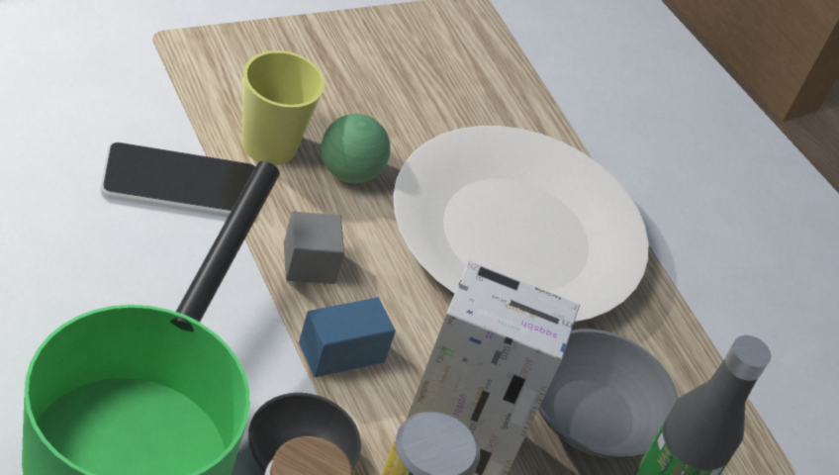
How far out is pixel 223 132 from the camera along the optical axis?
1563 millimetres

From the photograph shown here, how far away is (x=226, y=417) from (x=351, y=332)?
13.5 cm

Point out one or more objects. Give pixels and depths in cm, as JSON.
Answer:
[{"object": "cube", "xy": [314, 247], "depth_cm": 142.8}, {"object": "phone", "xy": [173, 178], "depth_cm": 149.6}]

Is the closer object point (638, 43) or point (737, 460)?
point (737, 460)

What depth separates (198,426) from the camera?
52.17 inches

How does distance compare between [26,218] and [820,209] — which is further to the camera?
[820,209]

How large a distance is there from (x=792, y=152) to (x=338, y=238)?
0.568 meters

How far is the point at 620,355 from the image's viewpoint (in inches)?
57.26

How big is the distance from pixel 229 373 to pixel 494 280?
22.3cm

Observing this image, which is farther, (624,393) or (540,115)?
(540,115)

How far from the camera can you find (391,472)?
4.028 feet

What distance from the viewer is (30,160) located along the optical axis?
148.2 centimetres

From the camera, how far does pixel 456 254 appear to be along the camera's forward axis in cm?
151.9

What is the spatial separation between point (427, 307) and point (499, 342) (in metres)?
0.239

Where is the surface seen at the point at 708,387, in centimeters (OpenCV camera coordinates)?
(22.3, 11.5, 124.1)

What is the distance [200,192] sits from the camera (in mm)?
1492

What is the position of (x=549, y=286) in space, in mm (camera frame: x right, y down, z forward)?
(123, 46, 1520)

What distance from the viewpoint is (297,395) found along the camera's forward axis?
133.8 centimetres
